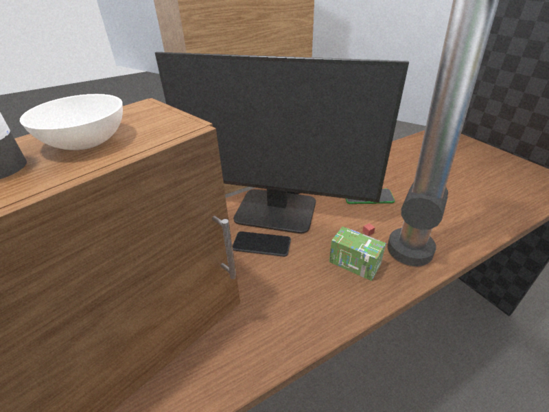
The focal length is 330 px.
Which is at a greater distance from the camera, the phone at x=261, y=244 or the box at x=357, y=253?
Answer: The phone.
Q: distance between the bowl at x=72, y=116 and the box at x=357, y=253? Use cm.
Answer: Roughly 59.1 centimetres.
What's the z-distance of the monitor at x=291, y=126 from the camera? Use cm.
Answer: Roughly 79.3 centimetres.
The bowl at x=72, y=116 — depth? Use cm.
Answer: Roughly 45.8 centimetres.
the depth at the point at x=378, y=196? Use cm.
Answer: Roughly 85.2 centimetres.
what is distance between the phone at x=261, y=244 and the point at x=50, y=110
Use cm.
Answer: Roughly 53.9 centimetres.
